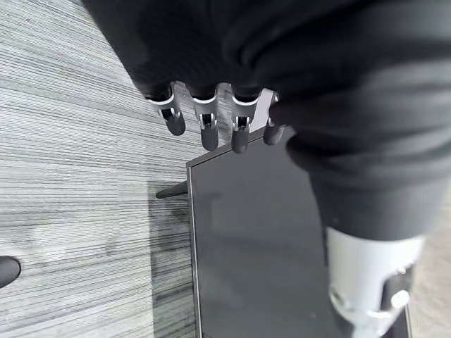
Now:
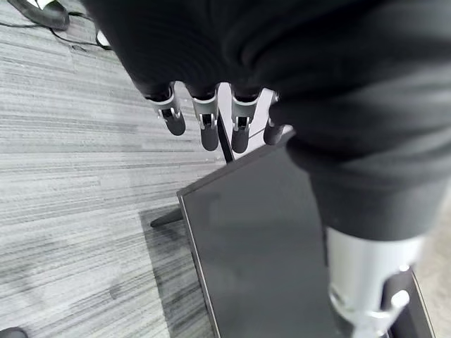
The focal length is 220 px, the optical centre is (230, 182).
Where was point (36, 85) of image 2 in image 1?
[77, 40]
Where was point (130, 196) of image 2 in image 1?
[142, 163]
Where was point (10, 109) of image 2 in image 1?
[49, 56]
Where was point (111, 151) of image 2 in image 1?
[133, 117]
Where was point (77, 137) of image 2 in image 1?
[105, 97]
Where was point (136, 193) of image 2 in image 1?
[148, 162]
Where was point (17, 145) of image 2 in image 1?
[49, 91]
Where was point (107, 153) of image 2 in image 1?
[129, 118]
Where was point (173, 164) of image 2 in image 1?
[188, 143]
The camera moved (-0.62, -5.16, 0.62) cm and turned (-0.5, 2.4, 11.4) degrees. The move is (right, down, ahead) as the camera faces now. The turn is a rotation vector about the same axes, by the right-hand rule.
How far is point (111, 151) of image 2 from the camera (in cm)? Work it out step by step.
Match in image 1: (133, 117)
Lens distortion: small
With the camera's turn undone = (133, 117) rotated by (0.5, -2.4, -11.4) degrees = (110, 135)
Disparity in y = 135 - 151 = -16 px
Pixels from centre = 135 - 182 = -47 px
Depth = (focal length * move down - pixels from centre * move ahead) / disparity = (220 * (-5.16) - (-47) * 0.62) / (-16) = (-1135.2 - (-29.14)) / (-16) = -1106.06 / (-16) = 69.1 cm
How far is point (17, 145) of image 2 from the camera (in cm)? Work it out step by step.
Match in image 1: (49, 91)
Lens distortion: small
With the camera's turn undone = (49, 91) rotated by (0.5, -2.4, -11.4) degrees = (17, 125)
Disparity in y = 125 - 145 = -20 px
Pixels from centre = 125 - 182 = -57 px
Depth = (focal length * move down - pixels from centre * move ahead) / disparity = (220 * (-5.16) - (-57) * 0.62) / (-20) = (-1135.2 - (-35.34)) / (-20) = -1099.86 / (-20) = 55.0 cm
